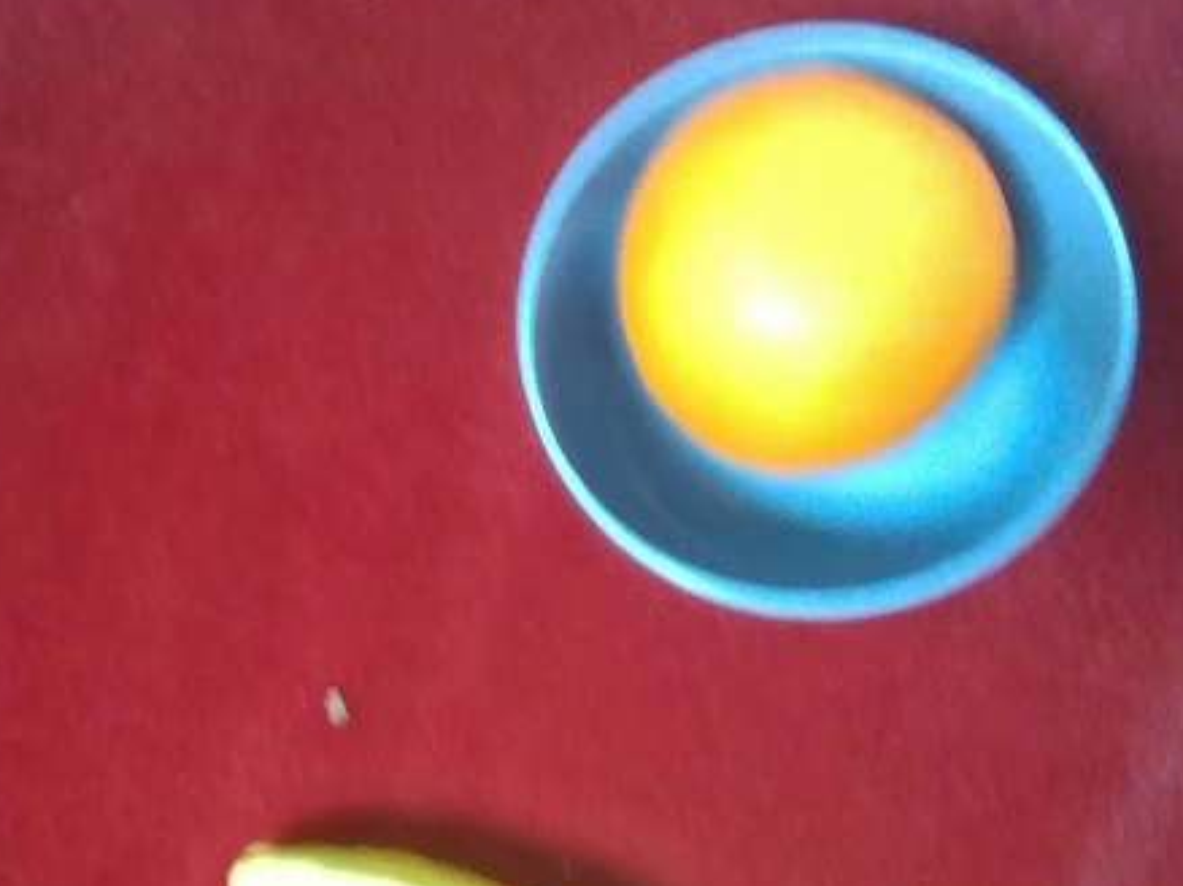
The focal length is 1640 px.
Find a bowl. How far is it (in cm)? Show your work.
Position in the image: (800, 552)
Endpoints: (610, 537), (1043, 103)
Size in pixels = sqrt((1043 - 610)**2 + (537 - 103)**2) = 613 px
Real size ~ 12.6 cm
Distance = focal length * real size / size in pixels = 1640 * 12.6 / 613 = 33.7 cm
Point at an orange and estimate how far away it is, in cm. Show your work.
Position in the image: (817, 266)
Endpoints: (666, 409), (952, 123)
Size in pixels = sqrt((952 - 666)**2 + (409 - 123)**2) = 404 px
Real size ~ 8.1 cm
Distance = focal length * real size / size in pixels = 1640 * 8.1 / 404 = 32.9 cm
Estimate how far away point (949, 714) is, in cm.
36.0
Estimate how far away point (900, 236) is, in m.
0.33
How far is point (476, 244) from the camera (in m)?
0.37
